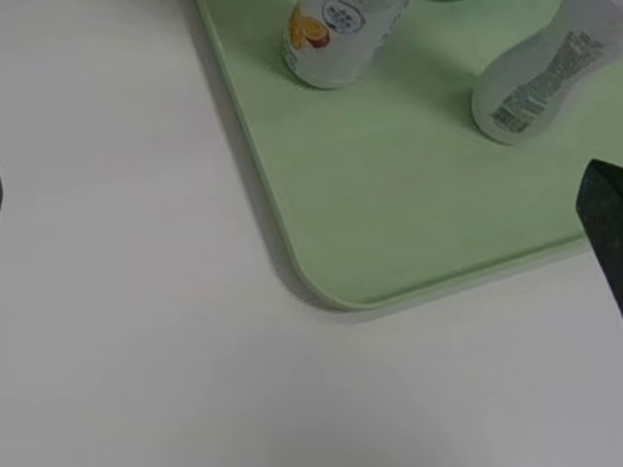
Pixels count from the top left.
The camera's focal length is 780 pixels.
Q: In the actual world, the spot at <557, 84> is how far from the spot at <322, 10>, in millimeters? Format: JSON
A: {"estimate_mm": 122}
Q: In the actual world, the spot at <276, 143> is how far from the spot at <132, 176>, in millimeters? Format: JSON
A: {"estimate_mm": 78}
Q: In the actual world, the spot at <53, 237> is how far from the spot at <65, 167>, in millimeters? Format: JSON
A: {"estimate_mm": 37}
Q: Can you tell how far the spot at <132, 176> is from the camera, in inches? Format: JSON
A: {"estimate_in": 15.2}
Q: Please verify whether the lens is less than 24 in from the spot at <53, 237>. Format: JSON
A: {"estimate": true}
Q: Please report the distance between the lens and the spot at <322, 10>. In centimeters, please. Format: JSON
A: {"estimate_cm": 37.7}
